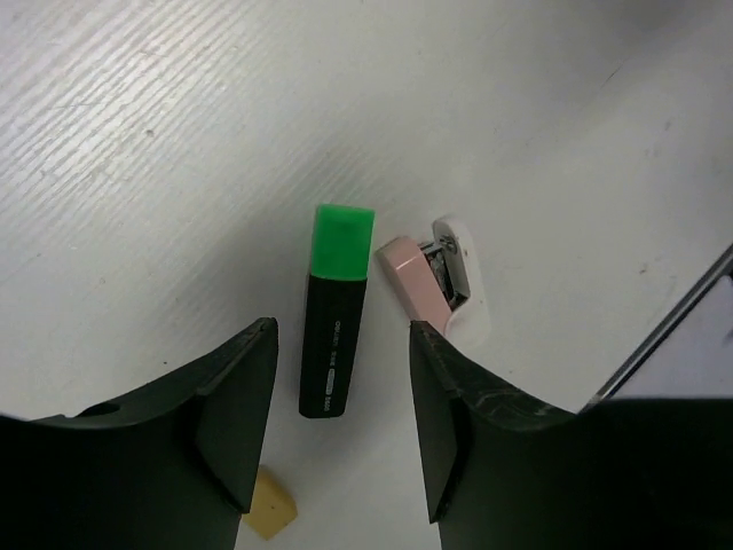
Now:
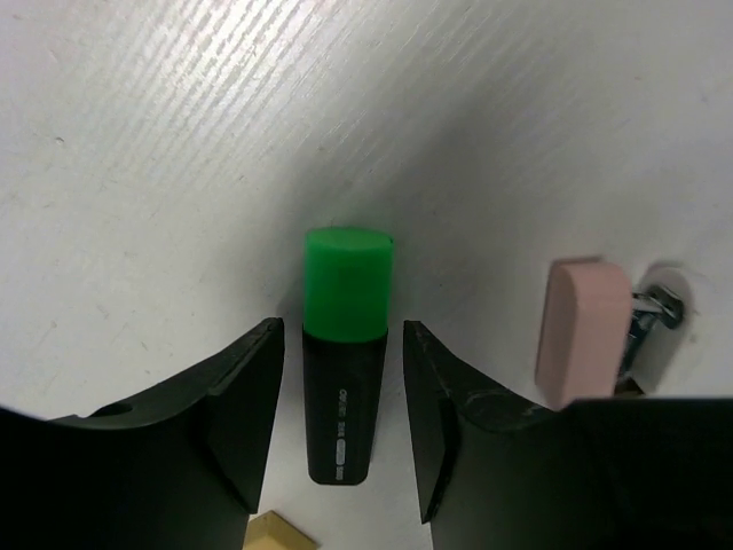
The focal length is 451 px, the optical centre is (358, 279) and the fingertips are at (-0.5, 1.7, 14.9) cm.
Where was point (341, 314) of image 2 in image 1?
[340, 257]
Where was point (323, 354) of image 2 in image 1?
[323, 290]
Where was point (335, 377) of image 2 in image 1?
[331, 309]
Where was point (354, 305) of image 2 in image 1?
[349, 251]
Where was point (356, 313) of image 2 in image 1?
[350, 257]
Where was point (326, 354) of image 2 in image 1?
[326, 290]
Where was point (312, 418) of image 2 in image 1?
[308, 349]
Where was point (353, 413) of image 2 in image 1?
[342, 342]
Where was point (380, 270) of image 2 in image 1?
[365, 228]
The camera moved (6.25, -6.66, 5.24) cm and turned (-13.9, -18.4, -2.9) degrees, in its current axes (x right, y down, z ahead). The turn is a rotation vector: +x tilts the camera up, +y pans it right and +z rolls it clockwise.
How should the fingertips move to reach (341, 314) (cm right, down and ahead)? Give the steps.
Match in image 1: (340, 257)
Lens distortion: small
With the camera's turn undone = (340, 257) rotated by (13.9, 18.4, 2.9) degrees = (496, 142)
Shift in y = 142 - 314 = -172 px
Pixels from centre = 142 - 279 = -137 px
Depth = (focal length * move down - pixels from centre * move ahead) / shift = (451 * (-6.66) - (-137) * 5.24) / (-172) = (-3003.66 - (-717.88)) / (-172) = -2285.78 / (-172) = 13.3 cm
Right of the camera = (x - centre x) * depth / focal length = (341 - 358) * 13.3 / 451 = -0.5 cm
Down from the camera = (y - centre y) * depth / focal length = (314 - 279) * 13.3 / 451 = 1.0 cm
From the fingertips = (right, down, depth) - fingertips = (-0.5, 1.0, 13.3) - (-0.5, 1.7, 14.9) = (0.0, -0.7, -1.6) cm
Between the fingers? maybe
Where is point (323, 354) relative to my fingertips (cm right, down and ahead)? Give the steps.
Match in image 1: (323, 290)
Lens distortion: small
With the camera's turn undone = (323, 290) rotated by (13.9, 18.4, 2.9) degrees = (474, 179)
Shift in y = 179 - 354 = -175 px
Pixels from centre = 179 - 279 = -100 px
Depth = (focal length * move down - pixels from centre * move ahead) / shift = (451 * (-6.66) - (-100) * 5.24) / (-175) = (-3003.66 - (-524)) / (-175) = -2479.66 / (-175) = 14.2 cm
Right of the camera = (x - centre x) * depth / focal length = (323 - 358) * 14.2 / 451 = -1.1 cm
Down from the camera = (y - centre y) * depth / focal length = (354 - 279) * 14.2 / 451 = 2.4 cm
From the fingertips = (right, down, depth) - fingertips = (-1.1, 2.4, 14.2) - (-0.5, 1.7, 14.9) = (-0.6, 0.7, -0.7) cm
Between the fingers? yes
